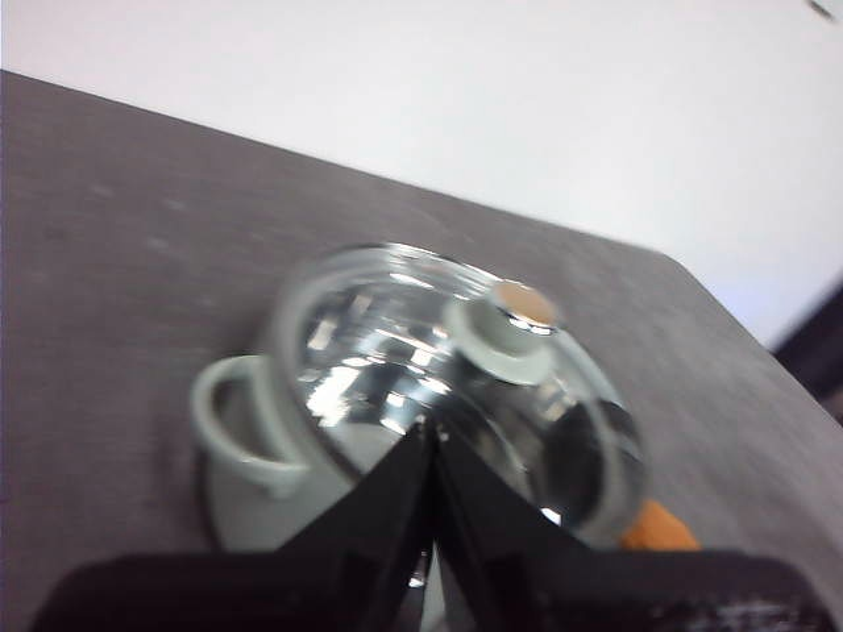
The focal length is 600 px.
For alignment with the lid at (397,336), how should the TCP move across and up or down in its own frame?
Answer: left: 0.024 metres, down: 0.089 metres
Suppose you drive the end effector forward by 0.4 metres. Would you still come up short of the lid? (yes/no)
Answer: no
